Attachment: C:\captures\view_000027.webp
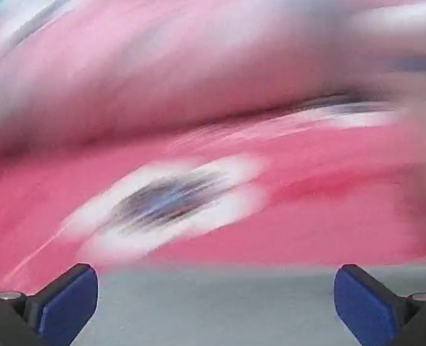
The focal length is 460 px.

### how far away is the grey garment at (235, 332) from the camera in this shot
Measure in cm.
33 cm

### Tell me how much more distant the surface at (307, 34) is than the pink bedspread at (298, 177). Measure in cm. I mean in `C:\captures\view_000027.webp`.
20 cm

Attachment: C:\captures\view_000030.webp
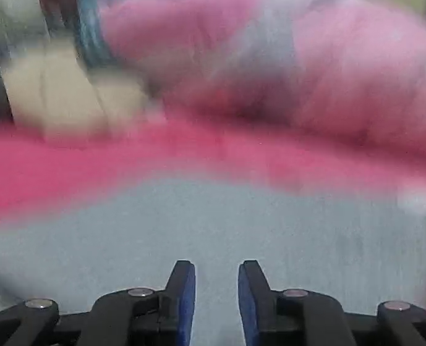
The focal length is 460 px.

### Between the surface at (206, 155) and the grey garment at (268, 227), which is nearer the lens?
The grey garment at (268, 227)

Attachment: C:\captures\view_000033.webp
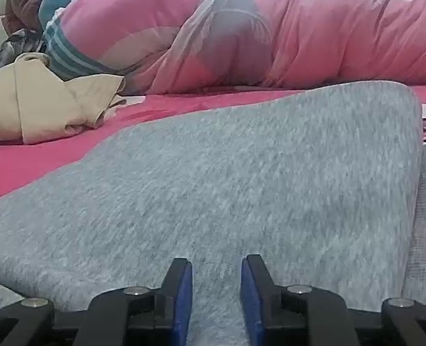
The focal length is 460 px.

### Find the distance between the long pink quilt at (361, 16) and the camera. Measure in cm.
65 cm

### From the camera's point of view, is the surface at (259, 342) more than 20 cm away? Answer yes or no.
No

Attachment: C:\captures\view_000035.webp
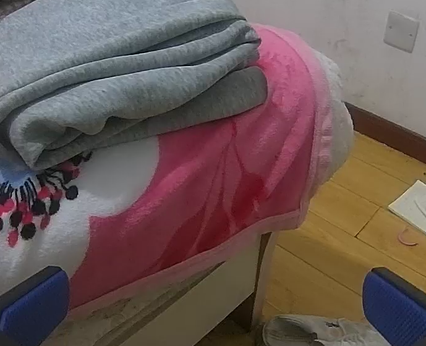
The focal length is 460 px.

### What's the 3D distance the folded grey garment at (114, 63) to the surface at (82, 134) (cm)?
6 cm

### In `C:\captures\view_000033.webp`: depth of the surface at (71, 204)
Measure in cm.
20 cm

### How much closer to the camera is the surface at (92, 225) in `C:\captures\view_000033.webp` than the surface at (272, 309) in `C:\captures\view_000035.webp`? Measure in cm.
61 cm

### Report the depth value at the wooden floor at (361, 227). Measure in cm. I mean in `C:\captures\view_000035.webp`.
96 cm

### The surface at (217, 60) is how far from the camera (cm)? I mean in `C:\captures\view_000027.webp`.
77 cm

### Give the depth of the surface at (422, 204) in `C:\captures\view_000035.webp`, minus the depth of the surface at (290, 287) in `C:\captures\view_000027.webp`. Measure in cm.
65 cm

